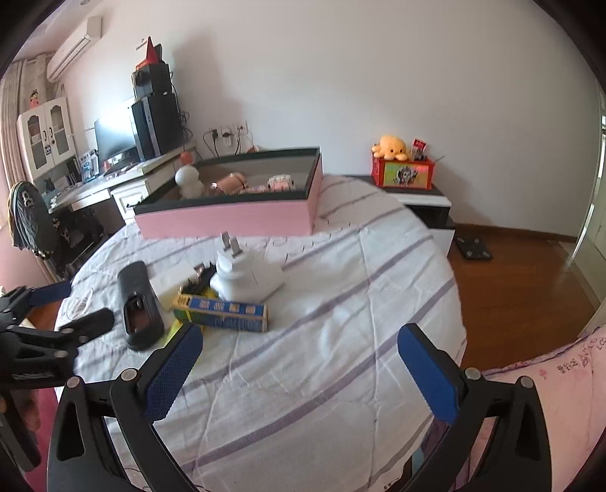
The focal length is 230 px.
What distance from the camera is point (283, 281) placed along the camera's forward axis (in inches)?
8.37

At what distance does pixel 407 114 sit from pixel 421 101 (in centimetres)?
13.0

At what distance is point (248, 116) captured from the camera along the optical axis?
3.834 ft

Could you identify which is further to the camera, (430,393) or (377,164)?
(377,164)

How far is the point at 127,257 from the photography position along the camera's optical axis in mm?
287

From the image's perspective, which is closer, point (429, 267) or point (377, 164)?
point (429, 267)

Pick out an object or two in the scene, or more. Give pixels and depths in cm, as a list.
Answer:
- carton (221, 312): 16.9 cm
- adapter (246, 274): 18.1 cm
- low cabinet (416, 196): 103.9 cm

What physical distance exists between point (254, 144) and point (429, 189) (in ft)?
3.441

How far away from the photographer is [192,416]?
0.119 m

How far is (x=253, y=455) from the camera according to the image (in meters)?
0.099

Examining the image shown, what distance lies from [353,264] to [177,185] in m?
0.376

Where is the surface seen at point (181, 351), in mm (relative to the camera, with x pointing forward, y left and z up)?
(84, 49, -39)

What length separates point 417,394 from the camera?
0.119 meters

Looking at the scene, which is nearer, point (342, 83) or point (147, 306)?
point (147, 306)

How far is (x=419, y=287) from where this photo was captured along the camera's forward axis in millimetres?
192

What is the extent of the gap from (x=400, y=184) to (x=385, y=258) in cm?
107.2

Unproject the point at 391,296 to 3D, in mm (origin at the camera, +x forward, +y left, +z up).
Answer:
(189, -80, -33)

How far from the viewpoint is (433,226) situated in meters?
1.055
